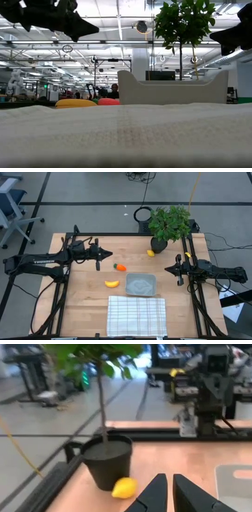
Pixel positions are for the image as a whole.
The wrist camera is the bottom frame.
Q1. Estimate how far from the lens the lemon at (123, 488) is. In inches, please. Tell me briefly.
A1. Maybe 17.4 inches.

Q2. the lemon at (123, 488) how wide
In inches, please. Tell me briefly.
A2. Around 1.9 inches, I'd say.

